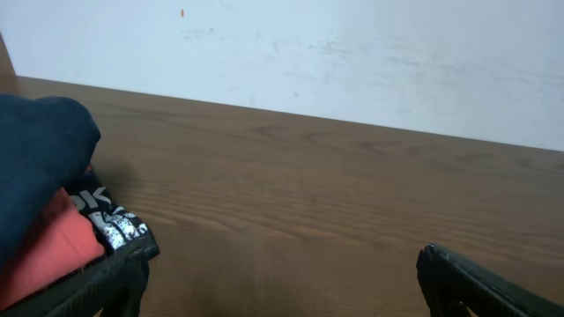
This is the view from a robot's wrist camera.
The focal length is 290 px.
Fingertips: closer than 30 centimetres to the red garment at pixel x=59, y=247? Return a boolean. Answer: True
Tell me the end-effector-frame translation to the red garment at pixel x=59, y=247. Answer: Left: 17.2 centimetres, down: 8.5 centimetres and forward: 9.4 centimetres
